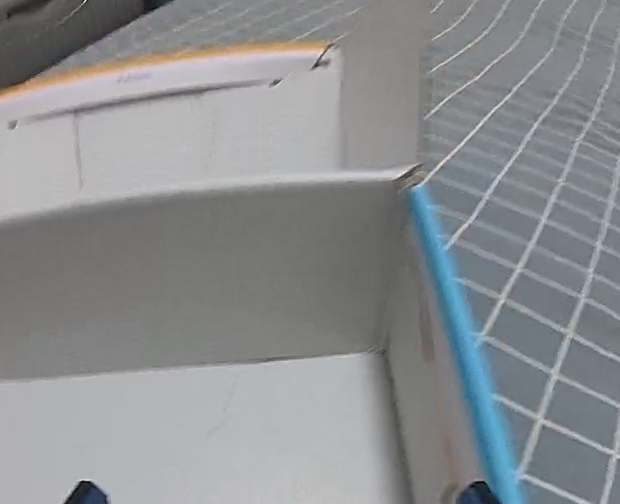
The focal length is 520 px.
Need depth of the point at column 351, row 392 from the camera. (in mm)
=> 271 millimeters
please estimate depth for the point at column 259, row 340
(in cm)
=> 27.3 centimeters
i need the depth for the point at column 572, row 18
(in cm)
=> 77.7 centimeters
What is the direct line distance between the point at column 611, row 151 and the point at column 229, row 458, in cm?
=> 50.2 centimeters
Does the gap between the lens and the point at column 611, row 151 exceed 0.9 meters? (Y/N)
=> N
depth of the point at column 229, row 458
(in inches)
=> 9.6 inches
